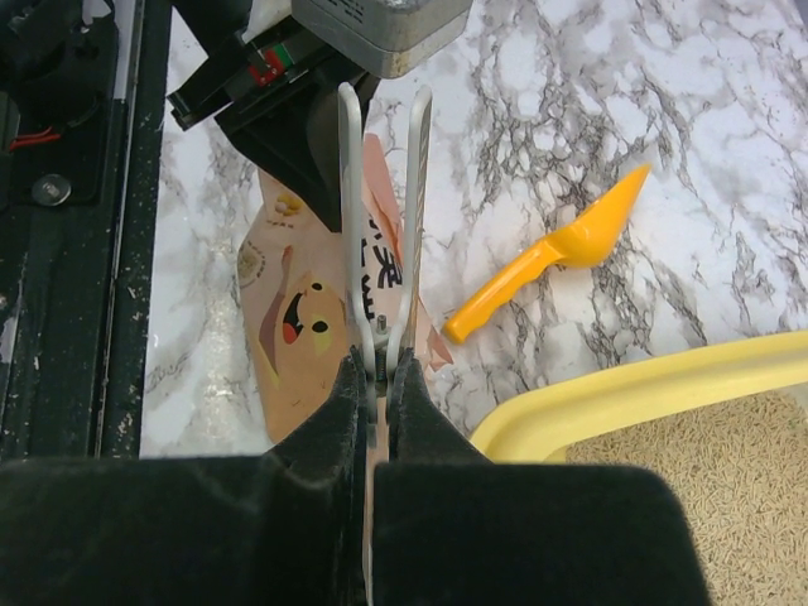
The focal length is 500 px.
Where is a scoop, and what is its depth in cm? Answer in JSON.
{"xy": [582, 243], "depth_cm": 39.9}
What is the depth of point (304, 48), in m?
0.170
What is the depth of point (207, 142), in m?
0.450
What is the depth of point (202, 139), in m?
0.450
